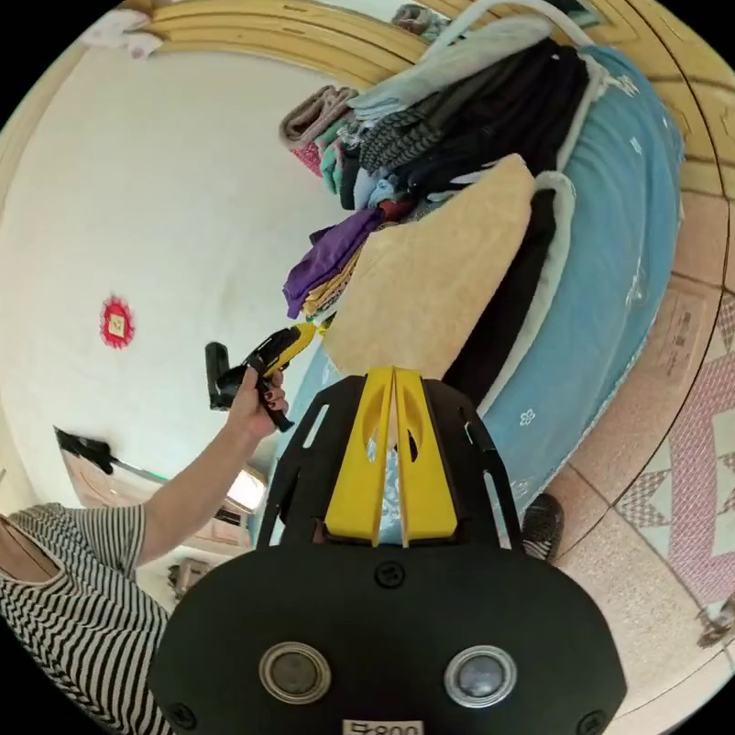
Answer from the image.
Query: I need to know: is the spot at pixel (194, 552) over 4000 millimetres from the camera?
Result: No.
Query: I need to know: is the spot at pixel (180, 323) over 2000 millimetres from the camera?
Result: No.
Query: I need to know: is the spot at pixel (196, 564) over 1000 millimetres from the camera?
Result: Yes.
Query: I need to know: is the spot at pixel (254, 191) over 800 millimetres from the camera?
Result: Yes.
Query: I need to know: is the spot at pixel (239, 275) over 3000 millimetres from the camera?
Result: No.
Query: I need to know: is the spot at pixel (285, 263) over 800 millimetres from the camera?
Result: Yes.
